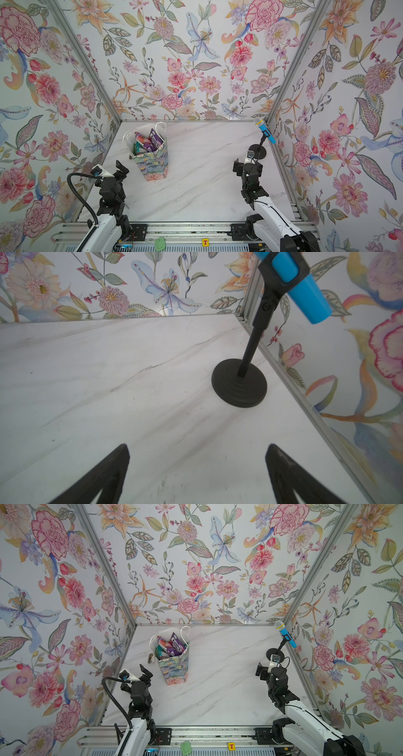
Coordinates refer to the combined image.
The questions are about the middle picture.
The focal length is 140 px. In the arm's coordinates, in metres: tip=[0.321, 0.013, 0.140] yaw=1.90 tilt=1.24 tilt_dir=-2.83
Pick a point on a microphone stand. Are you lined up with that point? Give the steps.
Microphone stand: pixel (239, 382)
Spot straight below the gripper: (190, 484)
Gap right in the image ≈ 0.095 m
Gap up in the image ≈ 0.151 m
Image right, in the arm's axes = (cos(yaw), sin(yaw)) = (cos(1.90), sin(1.90)) = (-0.323, 0.946)
Image up, in the arm's axes = (-sin(yaw), cos(yaw)) = (-0.946, -0.323)
Move = gap right × image right + gap up × image up = 0.095 × (-0.323, 0.946) + 0.151 × (-0.946, -0.323) = (-0.174, 0.041) m
Goal = tip + move = (0.321, 0.013) + (-0.174, 0.041) = (0.147, 0.054) m
Distance to move = √((-0.174)² + 0.041²) = 0.179 m
Lined up (within 0.02 m)? 0.179 ≥ 0.02, so no
